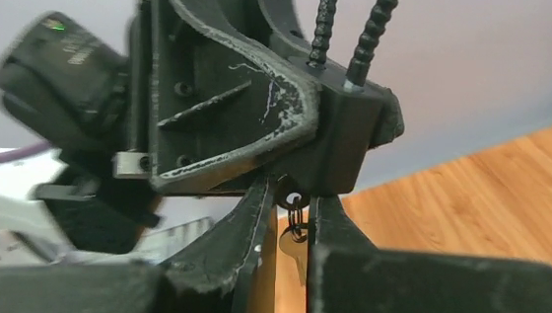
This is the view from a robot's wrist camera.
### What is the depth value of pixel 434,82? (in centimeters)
70 cm

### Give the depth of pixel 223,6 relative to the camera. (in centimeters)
19 cm

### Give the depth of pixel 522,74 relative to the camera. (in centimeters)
71 cm

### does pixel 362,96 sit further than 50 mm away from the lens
yes

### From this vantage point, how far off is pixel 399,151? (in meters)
0.78 m

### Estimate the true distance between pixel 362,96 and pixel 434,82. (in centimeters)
66 cm

